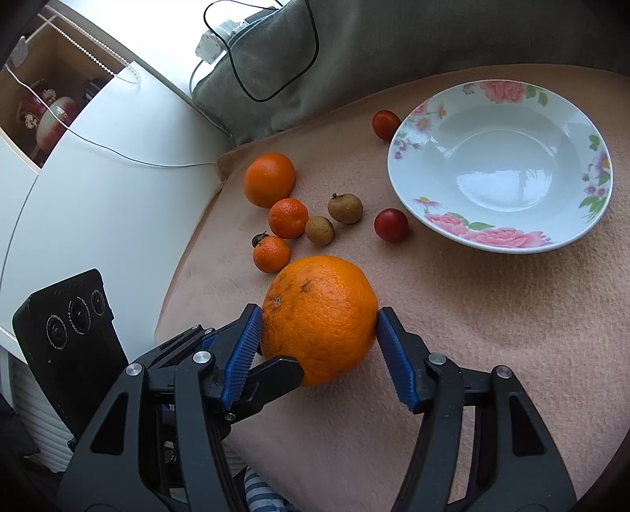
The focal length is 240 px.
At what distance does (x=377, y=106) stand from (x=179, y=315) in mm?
429

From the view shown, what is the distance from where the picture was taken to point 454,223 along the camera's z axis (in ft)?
0.40

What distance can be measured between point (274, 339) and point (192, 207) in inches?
17.37

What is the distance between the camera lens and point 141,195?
36.9cm

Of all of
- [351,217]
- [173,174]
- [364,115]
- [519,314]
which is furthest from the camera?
[173,174]

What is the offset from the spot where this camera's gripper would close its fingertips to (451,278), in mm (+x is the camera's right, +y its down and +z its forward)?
(81, -19, 2)

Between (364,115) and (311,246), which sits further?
(364,115)

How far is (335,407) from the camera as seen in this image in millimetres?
132

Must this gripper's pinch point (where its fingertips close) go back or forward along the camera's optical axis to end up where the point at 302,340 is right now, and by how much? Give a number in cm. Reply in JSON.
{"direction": "back", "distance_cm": 2.7}

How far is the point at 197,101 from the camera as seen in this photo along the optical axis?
39.1 centimetres

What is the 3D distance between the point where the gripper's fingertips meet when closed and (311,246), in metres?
0.11

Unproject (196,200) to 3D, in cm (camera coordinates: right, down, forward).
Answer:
(-25.4, -10.3, 46.1)

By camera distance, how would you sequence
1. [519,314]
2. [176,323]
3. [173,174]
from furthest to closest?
[173,174] > [176,323] > [519,314]

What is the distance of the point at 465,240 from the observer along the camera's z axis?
107 millimetres

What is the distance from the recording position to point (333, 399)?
0.14 meters

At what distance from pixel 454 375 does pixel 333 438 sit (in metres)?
0.10

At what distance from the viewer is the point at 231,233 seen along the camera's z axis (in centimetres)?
35.4

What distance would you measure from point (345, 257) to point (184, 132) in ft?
1.50

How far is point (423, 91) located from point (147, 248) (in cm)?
51.5

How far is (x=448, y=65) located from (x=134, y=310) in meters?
0.63

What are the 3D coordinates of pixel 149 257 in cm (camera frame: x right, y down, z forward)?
(-32.5, 1.6, 38.8)

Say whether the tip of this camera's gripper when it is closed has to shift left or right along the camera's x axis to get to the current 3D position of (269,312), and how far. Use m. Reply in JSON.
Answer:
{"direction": "left", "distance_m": 0.025}

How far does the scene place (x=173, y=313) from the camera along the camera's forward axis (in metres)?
0.37

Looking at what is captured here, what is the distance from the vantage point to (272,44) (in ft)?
0.77

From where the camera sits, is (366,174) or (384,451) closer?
(384,451)

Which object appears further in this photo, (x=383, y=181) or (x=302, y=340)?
(x=383, y=181)

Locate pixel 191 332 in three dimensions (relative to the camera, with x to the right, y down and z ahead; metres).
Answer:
(-0.098, 0.065, 0.162)
